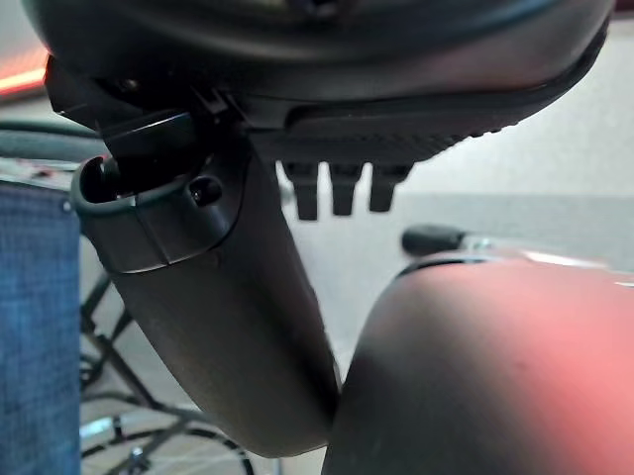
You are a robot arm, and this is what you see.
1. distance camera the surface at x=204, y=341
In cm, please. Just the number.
6.4
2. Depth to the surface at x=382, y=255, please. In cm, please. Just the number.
57.2
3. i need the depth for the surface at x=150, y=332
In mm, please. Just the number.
60
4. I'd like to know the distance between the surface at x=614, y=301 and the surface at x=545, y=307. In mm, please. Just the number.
21
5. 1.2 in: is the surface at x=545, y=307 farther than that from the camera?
yes
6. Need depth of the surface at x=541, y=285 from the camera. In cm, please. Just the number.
7.9
